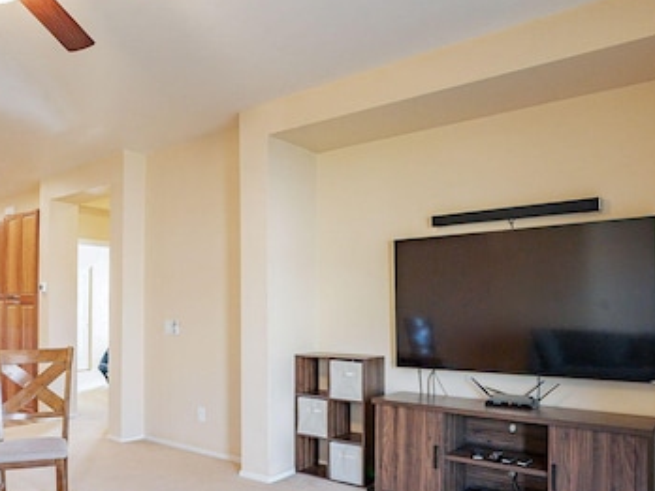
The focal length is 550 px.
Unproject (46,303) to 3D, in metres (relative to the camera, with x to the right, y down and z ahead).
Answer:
(-3.21, 0.66, 5.92)

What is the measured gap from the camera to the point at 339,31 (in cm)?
306

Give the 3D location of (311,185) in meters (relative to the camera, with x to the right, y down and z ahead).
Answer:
(-0.15, -0.47, 4.46)

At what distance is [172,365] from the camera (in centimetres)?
490

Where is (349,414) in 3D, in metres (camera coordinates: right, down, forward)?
(0.15, 1.29, 4.09)

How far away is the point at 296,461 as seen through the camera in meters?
4.04

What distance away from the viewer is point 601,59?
2996mm

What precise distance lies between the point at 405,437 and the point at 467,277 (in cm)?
110

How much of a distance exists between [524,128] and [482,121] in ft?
0.89

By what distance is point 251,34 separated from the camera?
305 cm

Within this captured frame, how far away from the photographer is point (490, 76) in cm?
316

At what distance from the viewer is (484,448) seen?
11.3 ft

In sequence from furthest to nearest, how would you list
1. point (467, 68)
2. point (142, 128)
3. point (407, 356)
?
point (142, 128) → point (407, 356) → point (467, 68)

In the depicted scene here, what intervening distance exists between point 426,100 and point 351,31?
2.21ft

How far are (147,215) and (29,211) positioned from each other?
2.16 m

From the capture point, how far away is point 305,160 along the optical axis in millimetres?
4422

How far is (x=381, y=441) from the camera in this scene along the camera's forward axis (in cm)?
350

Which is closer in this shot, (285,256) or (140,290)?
(285,256)

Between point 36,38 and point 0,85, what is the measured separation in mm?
808

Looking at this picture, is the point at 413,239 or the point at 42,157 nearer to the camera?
the point at 413,239

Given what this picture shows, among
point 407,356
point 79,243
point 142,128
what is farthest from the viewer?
point 79,243

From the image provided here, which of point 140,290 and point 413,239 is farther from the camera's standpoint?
point 140,290

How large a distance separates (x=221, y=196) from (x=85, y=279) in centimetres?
547
